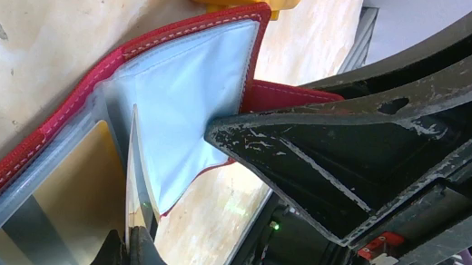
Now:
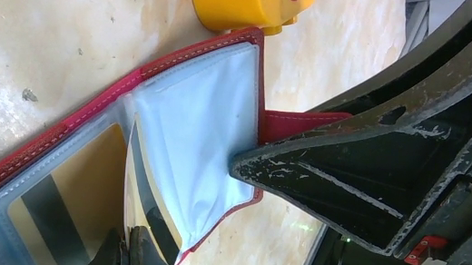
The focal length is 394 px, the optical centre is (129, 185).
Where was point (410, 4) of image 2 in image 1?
[363, 8]
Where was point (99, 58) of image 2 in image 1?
[86, 0]
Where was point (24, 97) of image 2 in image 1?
out of view
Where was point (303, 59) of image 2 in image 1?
[275, 44]
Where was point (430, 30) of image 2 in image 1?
[373, 37]
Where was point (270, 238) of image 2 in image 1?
[213, 220]
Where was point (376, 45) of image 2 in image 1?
[332, 43]
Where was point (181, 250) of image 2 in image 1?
hidden
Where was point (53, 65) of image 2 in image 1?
out of view
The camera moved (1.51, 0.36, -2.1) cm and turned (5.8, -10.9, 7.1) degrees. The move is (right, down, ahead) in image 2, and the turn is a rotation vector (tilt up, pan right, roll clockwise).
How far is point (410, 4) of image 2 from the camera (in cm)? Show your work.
Match in image 1: (363, 8)
Lens distortion: too large to triangulate
Depth by eye: about 46.4 cm
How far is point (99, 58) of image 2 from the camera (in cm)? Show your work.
Match in image 1: (86, 0)
Lens distortion: small
Corrected for the turn = (86, 0) rotated by (-5.8, 10.9, -7.1) degrees = (142, 50)
Disparity in x = 142 - 99 = 43 px
Pixels from centre = 142 - 129 = 13 px
Depth = (focal length * move right - pixels from centre * move ahead) / disparity = (394 * 1.51 - 13 * (-2.1)) / 43 = (594.94 - (-27.3)) / 43 = 622.24 / 43 = 14.5 cm
